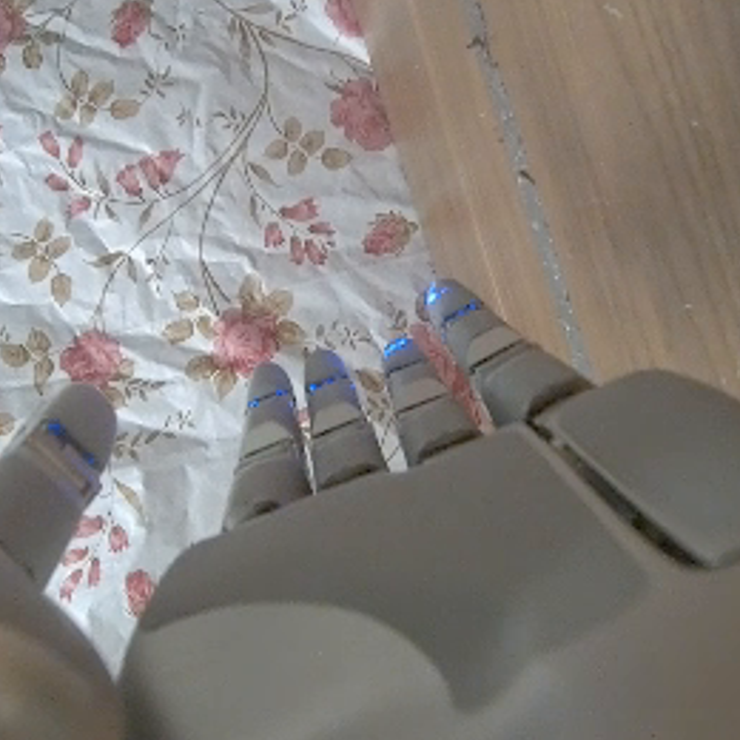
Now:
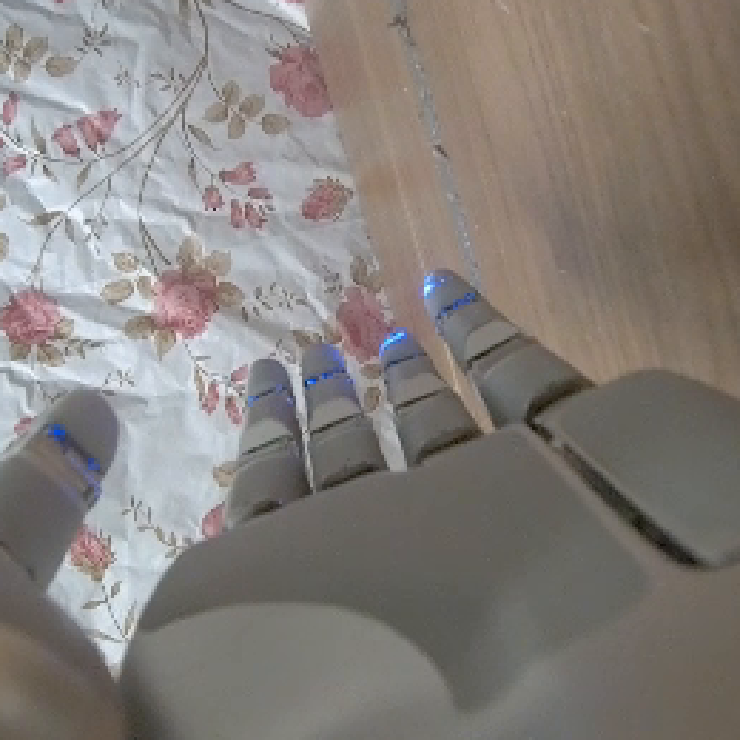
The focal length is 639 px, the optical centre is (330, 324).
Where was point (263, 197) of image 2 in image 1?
[324, 233]
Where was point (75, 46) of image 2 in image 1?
[138, 89]
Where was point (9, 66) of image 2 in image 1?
[75, 111]
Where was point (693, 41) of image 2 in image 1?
out of view
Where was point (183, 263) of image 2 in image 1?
[244, 302]
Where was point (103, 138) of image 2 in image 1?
[165, 178]
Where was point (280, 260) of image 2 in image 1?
[342, 297]
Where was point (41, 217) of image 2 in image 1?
[104, 258]
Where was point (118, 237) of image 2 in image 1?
[179, 276]
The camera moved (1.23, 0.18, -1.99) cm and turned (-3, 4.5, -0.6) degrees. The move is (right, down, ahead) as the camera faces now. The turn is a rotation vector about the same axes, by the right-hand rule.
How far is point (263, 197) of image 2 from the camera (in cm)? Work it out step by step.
Same point in image 1: (324, 233)
Lens distortion: small, but non-square pixels can throw off triangulation
Estimated depth: about 54.7 cm
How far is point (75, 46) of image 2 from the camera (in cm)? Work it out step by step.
Same point in image 1: (138, 89)
Lens distortion: small, but non-square pixels can throw off triangulation
Estimated depth: about 53.2 cm
